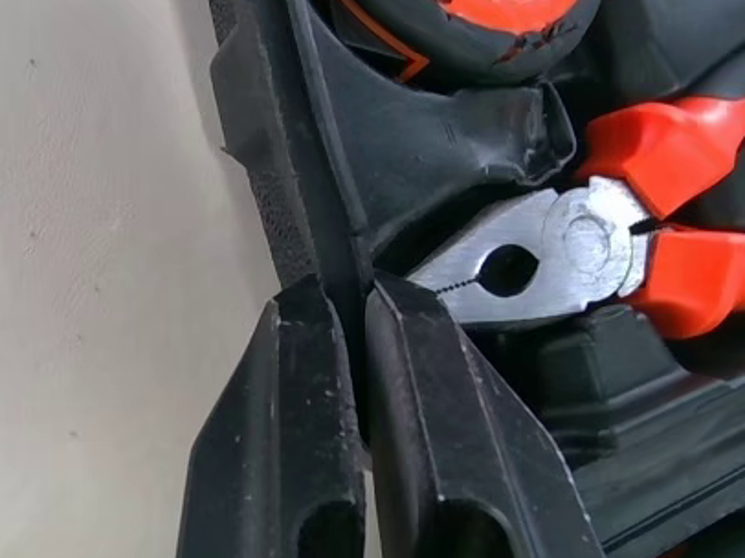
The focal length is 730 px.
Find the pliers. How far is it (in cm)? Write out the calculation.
Location: (545, 254)
Endpoints: (631, 106), (677, 337)
Size in the image = sqrt((677 - 631)^2 + (337 - 106)^2) = 236 px
Physical size: about 3.9 cm
Depth = focal length * physical size / size in the image = 730 * 3.9 / 236 = 12.1 cm
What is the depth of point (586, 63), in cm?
12.5
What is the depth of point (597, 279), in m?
0.112
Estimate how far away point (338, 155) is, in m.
0.092
